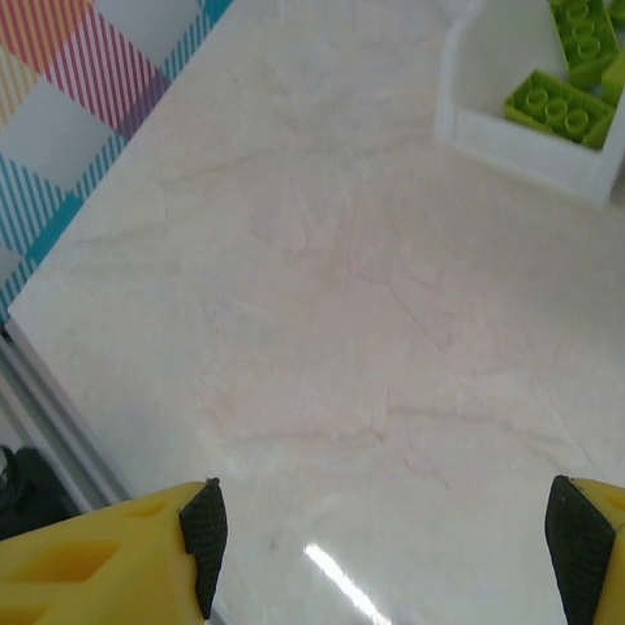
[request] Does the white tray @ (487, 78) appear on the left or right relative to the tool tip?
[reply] Confirmed: right.
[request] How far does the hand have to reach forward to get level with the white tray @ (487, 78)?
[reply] Roughly 29.6 centimetres ahead of the tips.
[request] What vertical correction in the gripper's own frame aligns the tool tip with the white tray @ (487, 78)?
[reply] Move the gripper 6.4 centimetres up.
